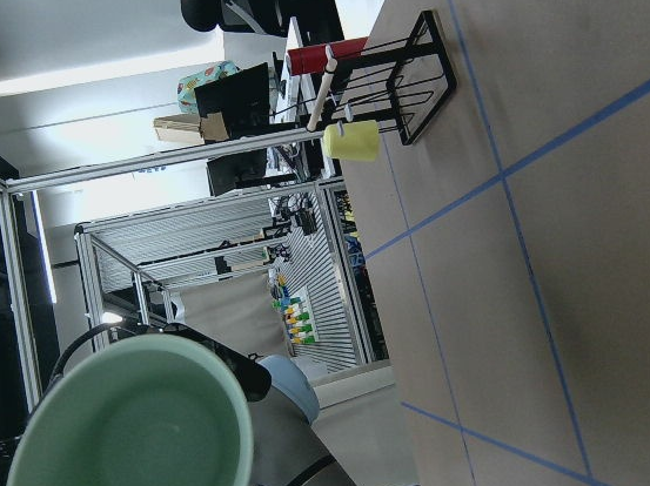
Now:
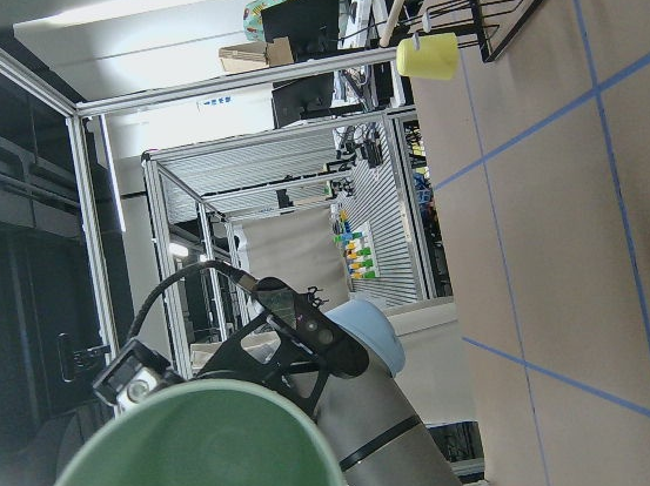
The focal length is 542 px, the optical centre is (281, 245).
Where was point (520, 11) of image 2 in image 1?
[431, 101]
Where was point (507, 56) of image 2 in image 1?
[423, 141]
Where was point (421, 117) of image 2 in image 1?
[350, 192]
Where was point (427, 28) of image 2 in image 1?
[349, 118]
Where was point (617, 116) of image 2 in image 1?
[522, 199]
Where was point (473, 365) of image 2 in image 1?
[412, 430]
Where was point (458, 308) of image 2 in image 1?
[395, 371]
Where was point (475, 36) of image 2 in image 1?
[394, 122]
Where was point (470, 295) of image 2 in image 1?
[405, 358]
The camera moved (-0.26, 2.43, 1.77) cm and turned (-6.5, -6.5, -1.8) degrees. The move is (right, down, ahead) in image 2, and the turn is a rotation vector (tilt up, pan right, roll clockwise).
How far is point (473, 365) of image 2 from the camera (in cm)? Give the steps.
Match in image 1: (412, 430)
Lens distortion: small
With the camera's turn undone = (412, 430) rotated by (6.5, 6.5, 1.8) degrees = (469, 373)
Parallax in y = 373 - 365 = 8 px, too small to triangulate
Depth by eye ≈ 137.4 cm
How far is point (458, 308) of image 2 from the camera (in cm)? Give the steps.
Match in image 1: (395, 371)
Lens distortion: small
With the camera's turn undone = (395, 371) rotated by (6.5, 6.5, 1.8) degrees = (455, 315)
Parallax in y = 315 - 308 = 7 px, too small to triangulate
Depth by eye ≈ 140.3 cm
